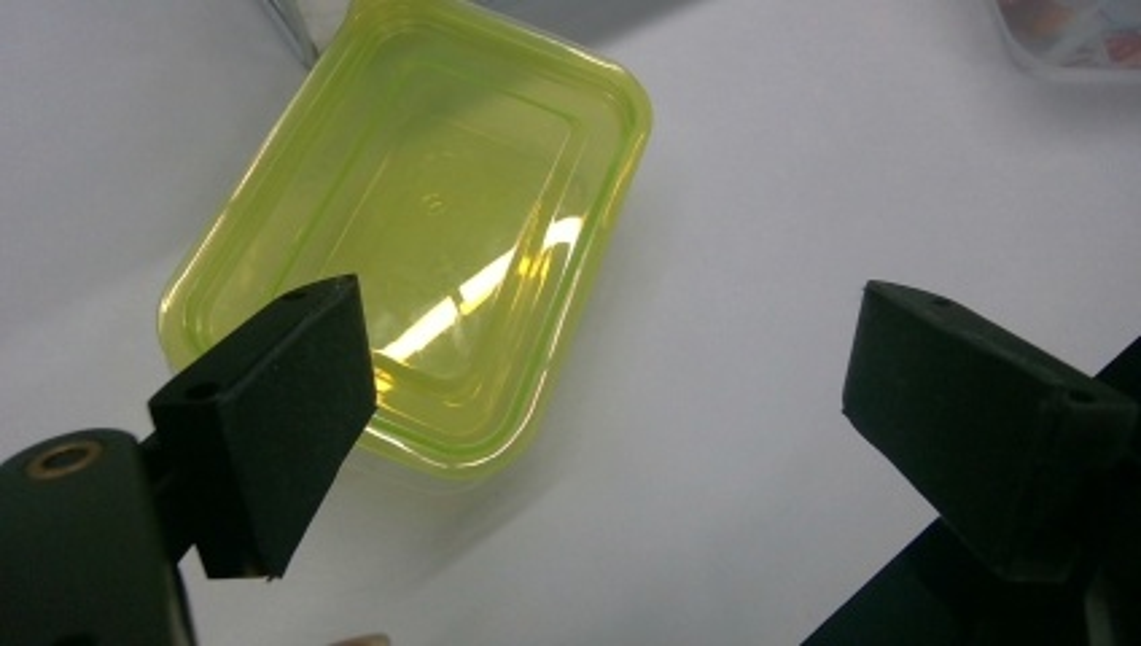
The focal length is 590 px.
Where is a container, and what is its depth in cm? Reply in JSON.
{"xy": [431, 230], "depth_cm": 21.2}
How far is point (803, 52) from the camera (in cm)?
28.7
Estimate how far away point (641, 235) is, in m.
0.241
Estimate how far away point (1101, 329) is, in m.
0.261
